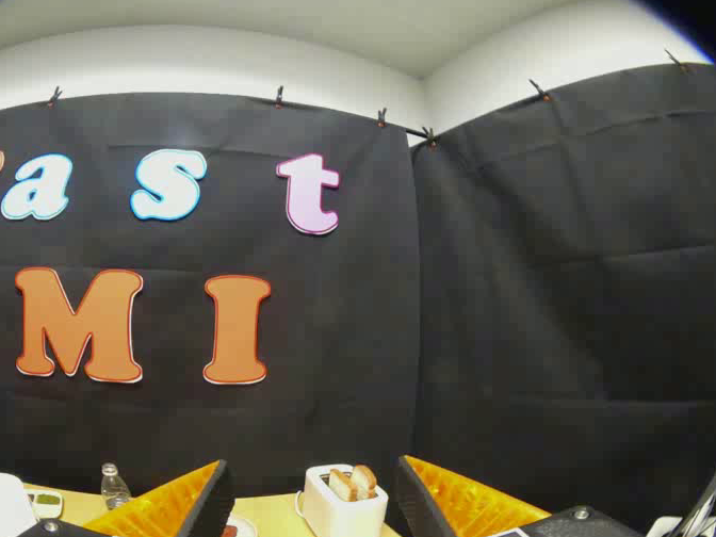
In the real scene, the white holder seen at 345,506 and the small bottle seen at 113,485 are separated by 17.6 inches, point to point.
In the real scene, the spot at 44,313 and the spot at 506,278 are separated by 47.1 inches, point to point.
In the real scene, the spot at 575,461 and the spot at 182,442 are separated by 38.5 inches, point to point.
